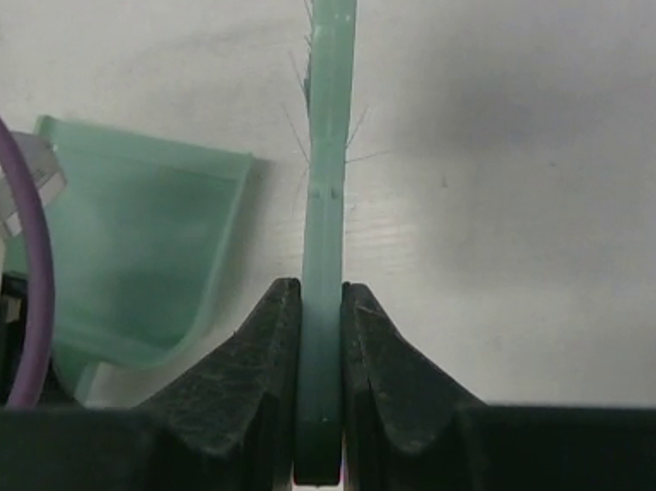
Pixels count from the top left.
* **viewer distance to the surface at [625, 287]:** 32 centimetres
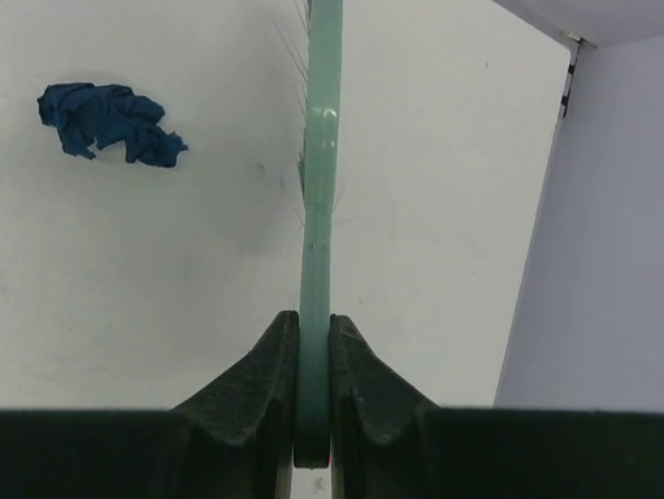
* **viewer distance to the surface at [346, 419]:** 8 centimetres
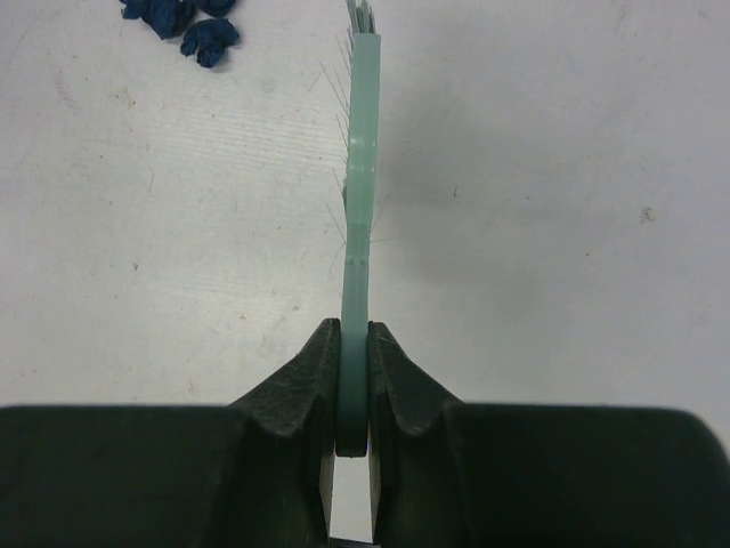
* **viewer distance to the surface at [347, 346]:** 13 centimetres
